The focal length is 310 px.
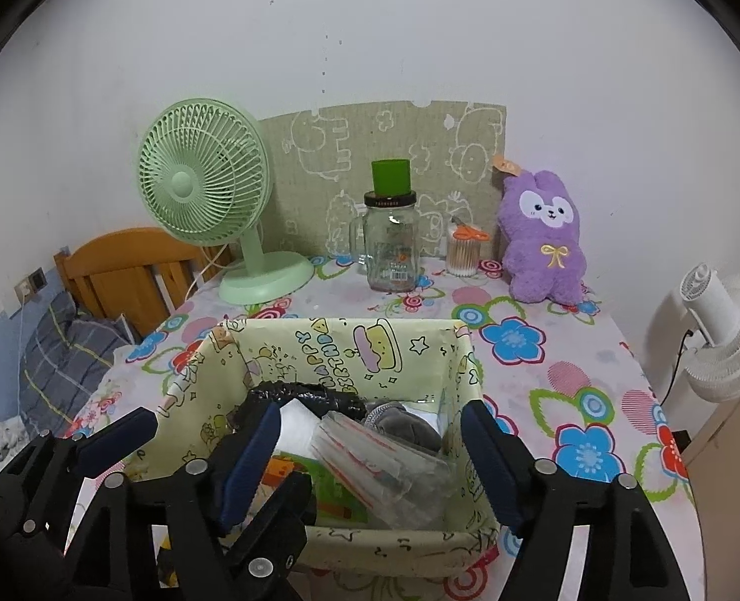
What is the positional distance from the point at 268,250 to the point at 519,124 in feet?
1.758

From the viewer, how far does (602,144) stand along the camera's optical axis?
37.3 cm

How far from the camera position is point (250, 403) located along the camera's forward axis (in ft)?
0.705

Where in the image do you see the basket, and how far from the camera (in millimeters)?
[397, 547], 87 millimeters

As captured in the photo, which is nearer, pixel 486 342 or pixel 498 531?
pixel 498 531

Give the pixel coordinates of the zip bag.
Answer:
(377,462)

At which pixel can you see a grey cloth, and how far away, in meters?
[407, 425], 0.184 meters

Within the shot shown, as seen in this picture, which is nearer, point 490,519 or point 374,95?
point 490,519

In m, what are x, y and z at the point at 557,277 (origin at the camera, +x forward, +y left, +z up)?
(0.370, -0.261, 0.037)

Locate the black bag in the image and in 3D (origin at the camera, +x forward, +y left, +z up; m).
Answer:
(303, 395), at (0.217, 0.050, -0.070)

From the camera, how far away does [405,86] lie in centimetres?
41.1

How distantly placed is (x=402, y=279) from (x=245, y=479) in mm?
373

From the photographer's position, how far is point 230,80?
43.1 centimetres

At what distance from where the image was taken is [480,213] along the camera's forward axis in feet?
1.634

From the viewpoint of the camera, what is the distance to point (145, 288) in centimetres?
70.4

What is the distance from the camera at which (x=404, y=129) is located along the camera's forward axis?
0.452 meters

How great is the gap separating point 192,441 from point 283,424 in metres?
0.068

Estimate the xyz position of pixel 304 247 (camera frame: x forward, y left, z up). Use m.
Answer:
(0.596, 0.129, 0.107)

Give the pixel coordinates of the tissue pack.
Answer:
(318,487)

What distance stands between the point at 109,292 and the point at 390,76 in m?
1.013

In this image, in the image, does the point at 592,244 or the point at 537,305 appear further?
the point at 592,244

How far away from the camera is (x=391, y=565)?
0.100 meters
